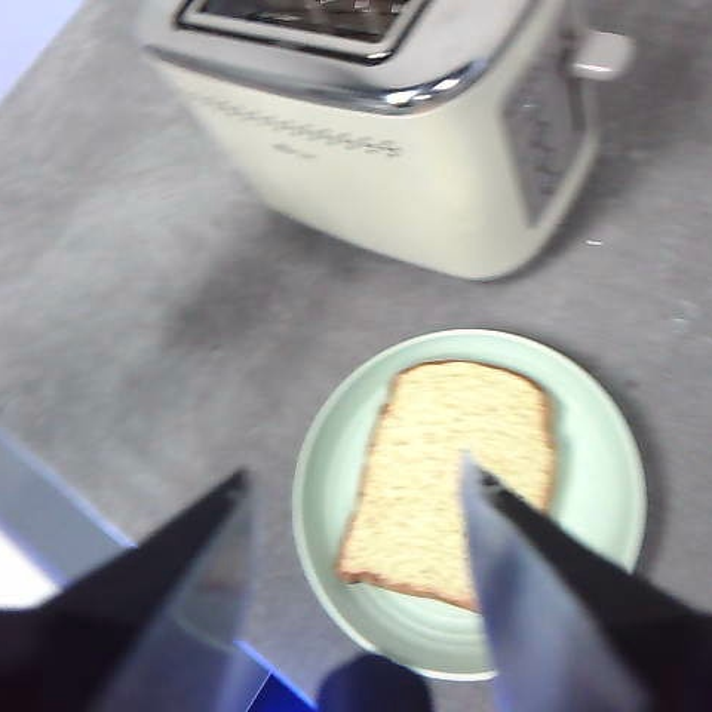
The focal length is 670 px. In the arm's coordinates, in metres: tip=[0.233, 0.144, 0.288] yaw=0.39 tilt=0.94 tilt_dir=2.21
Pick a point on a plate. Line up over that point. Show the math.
Plate: at (429, 637)
Spot straight below the gripper: (528, 667)
Gap right in the picture ≈ -0.050 m
Gap up in the picture ≈ 0.015 m
Picture right, in the arm's axes = (cos(yaw), sin(yaw)) = (cos(0.39), sin(0.39)) = (0.925, 0.380)
Picture up, in the arm's axes = (-sin(yaw), cos(yaw)) = (-0.380, 0.925)
Move = gap right × picture right + gap up × picture up = -0.050 × (0.925, 0.380) + 0.015 × (-0.380, 0.925) = (-0.052, -0.005) m
New position = tip + move = (0.233, 0.144) + (-0.052, -0.005) = (0.181, 0.139) m
Distance to move = √((-0.052)² + (-0.005)²) = 0.052 m
Lined up before moving (within 0.02 m)? 0.052 ≥ 0.02, so no
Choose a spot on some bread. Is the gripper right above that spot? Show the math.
Bread: at (445, 408)
Spot straight below the gripper: (528, 667)
Gap right in the picture ≈ -0.030 m
Gap up in the picture ≈ 0.141 m
Picture right, in the arm's axes = (cos(yaw), sin(yaw)) = (cos(0.39), sin(0.39)) = (0.925, 0.380)
Picture up, in the arm's axes = (-sin(yaw), cos(yaw)) = (-0.380, 0.925)
Move = gap right × picture right + gap up × picture up = -0.030 × (0.925, 0.380) + 0.141 × (-0.380, 0.925) = (-0.081, 0.119) m
New position = tip + move = (0.233, 0.144) + (-0.081, 0.119) = (0.152, 0.263) m
Distance to move = √((-0.081)² + 0.119²) = 0.144 m
Lined up (within 0.02 m)? 0.144 ≥ 0.02, so no
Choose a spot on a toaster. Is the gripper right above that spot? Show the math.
Toaster: at (419, 129)
Spot straight below the gripper: (528, 667)
Gap right in the picture ≈ -0.008 m
Gap up in the picture ≈ 0.220 m
Picture right, in the arm's axes = (cos(yaw), sin(yaw)) = (cos(0.39), sin(0.39)) = (0.925, 0.380)
Picture up, in the arm's axes = (-sin(yaw), cos(yaw)) = (-0.380, 0.925)
Move = gap right × picture right + gap up × picture up = -0.008 × (0.925, 0.380) + 0.220 × (-0.380, 0.925) = (-0.091, 0.200) m
New position = tip + move = (0.233, 0.144) + (-0.091, 0.200) = (0.142, 0.344) m
Distance to move = √((-0.091)² + 0.200²) = 0.220 m
Lined up (within 0.02 m)? 0.220 ≥ 0.02, so no
